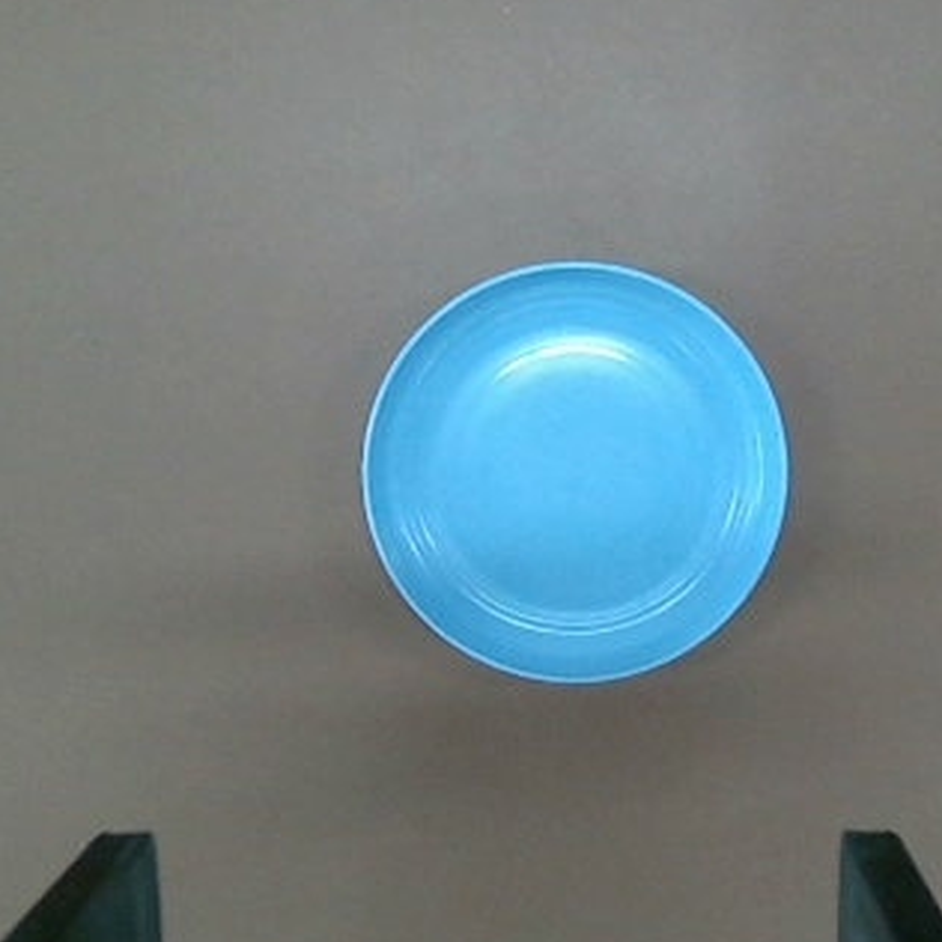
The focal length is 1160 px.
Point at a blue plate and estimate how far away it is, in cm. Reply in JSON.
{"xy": [576, 430], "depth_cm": 55.5}
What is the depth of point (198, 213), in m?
0.545
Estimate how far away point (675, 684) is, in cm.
57.2
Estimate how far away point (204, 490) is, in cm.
55.7
